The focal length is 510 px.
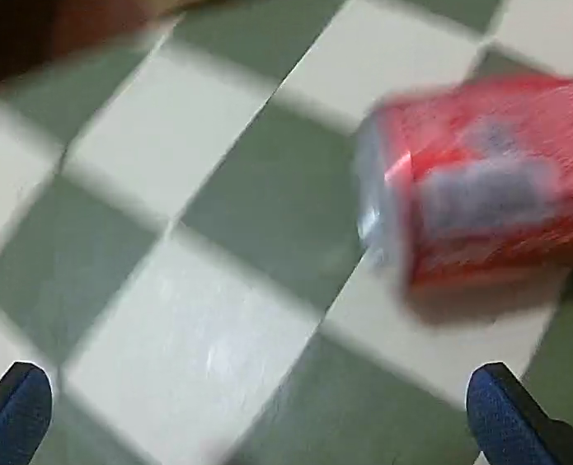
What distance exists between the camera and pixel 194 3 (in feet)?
2.009

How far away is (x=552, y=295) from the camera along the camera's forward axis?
0.589 feet

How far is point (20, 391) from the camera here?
0.304ft

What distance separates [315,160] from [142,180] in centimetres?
7.9

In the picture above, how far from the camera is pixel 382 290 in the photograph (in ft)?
0.624

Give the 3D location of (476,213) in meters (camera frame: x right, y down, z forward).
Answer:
(0.054, -0.005, 0.137)

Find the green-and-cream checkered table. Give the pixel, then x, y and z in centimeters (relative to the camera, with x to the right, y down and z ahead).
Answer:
(220,188), at (-2.9, -1.9, 21.7)

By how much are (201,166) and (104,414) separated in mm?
115

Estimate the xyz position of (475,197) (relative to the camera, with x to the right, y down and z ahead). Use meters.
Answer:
(0.054, -0.010, 0.136)

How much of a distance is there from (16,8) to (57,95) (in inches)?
39.97

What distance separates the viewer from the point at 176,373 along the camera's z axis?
0.187m

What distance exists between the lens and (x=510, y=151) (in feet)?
0.447

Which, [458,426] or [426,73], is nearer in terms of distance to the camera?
[458,426]

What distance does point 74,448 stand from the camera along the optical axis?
17.8 cm

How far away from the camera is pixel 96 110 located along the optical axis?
246 millimetres

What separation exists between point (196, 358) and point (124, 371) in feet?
0.101

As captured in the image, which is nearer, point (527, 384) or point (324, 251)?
point (527, 384)

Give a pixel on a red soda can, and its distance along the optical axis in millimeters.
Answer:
(521, 180), 135 millimeters

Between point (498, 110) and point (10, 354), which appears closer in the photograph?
point (498, 110)
